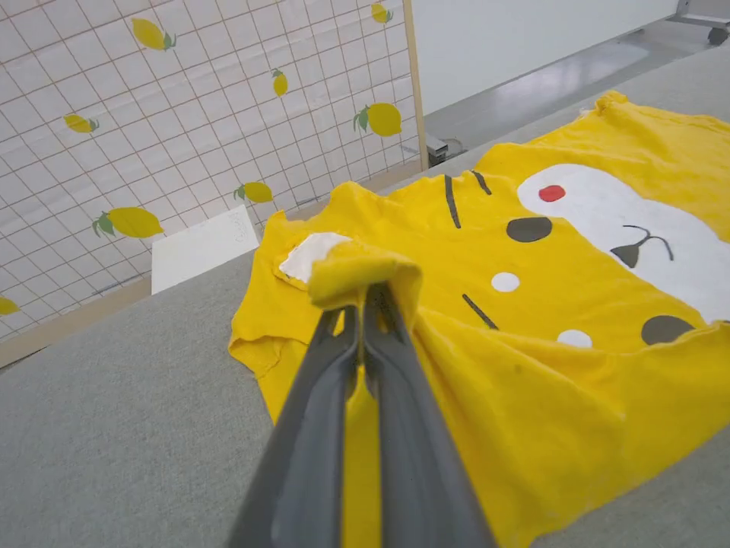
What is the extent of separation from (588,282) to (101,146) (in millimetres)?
774

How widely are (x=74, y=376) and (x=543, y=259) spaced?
38.3 cm

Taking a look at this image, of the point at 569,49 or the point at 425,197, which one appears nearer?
the point at 425,197

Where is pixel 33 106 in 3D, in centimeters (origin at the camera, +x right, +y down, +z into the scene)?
(-54.5, -27.5, 55.3)

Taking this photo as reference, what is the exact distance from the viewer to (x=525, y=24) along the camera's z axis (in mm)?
1041

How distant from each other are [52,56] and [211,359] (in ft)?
2.010

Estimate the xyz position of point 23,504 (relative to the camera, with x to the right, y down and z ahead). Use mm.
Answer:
(-225, 153, 226)

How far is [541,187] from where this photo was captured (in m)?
0.324

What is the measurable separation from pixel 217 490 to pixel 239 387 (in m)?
0.062

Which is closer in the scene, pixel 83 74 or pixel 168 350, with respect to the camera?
pixel 168 350

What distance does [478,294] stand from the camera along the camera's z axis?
0.256 metres

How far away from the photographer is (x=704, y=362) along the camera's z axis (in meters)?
0.180

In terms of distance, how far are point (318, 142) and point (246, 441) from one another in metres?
0.712

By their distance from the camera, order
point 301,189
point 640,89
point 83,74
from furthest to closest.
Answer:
point 301,189, point 83,74, point 640,89

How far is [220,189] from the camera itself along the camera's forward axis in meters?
0.782

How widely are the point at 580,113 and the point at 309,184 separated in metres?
0.595

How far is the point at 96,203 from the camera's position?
689 millimetres

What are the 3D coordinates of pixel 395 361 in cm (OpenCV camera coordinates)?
(0.6, 1.8, 7.7)

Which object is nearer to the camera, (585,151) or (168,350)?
(168,350)

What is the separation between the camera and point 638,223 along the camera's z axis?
27.3cm

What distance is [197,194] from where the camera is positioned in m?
0.766

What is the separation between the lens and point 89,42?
54.0 cm

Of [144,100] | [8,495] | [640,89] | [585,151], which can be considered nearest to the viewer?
[8,495]
